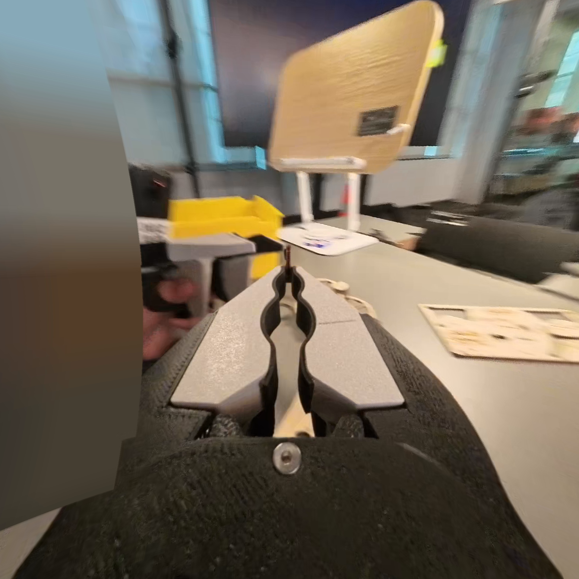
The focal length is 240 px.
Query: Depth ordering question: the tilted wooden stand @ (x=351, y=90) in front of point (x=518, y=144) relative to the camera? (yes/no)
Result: Yes.
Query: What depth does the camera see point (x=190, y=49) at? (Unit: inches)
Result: 83.2
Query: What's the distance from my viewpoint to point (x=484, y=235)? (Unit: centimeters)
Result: 48.2
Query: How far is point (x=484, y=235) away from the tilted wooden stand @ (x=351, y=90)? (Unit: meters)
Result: 0.376
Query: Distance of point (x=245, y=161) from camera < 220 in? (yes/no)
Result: Yes.
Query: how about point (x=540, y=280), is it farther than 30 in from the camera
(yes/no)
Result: No.
